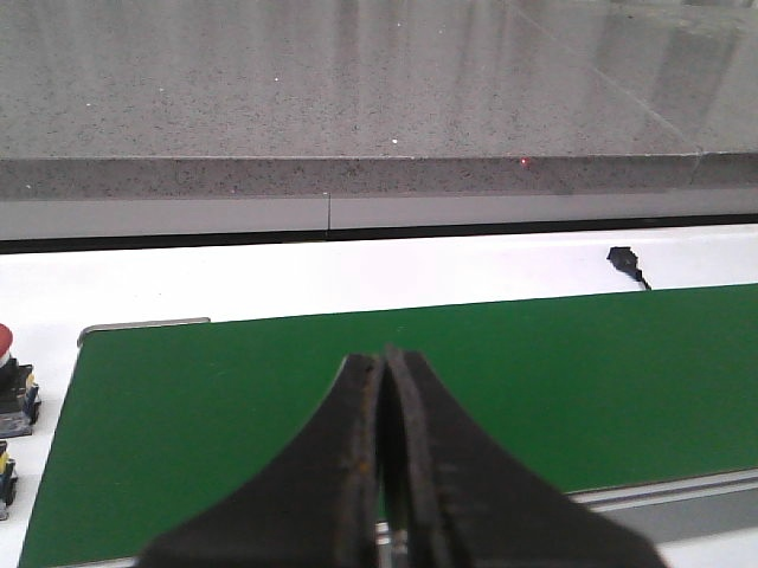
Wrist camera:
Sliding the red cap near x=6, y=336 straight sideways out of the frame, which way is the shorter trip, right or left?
left
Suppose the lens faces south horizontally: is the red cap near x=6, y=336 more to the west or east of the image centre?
east
